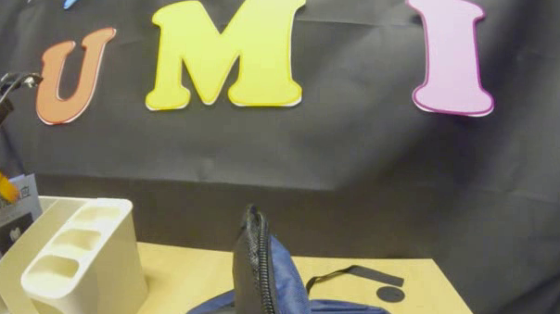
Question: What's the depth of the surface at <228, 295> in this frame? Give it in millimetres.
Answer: around 457 millimetres

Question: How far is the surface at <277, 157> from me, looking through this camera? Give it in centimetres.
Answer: around 60.5 centimetres

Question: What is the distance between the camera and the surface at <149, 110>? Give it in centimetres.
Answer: around 65.6 centimetres

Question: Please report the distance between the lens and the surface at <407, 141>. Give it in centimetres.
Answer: around 55.1 centimetres

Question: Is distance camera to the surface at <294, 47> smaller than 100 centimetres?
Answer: yes

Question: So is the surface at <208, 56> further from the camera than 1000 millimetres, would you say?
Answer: no

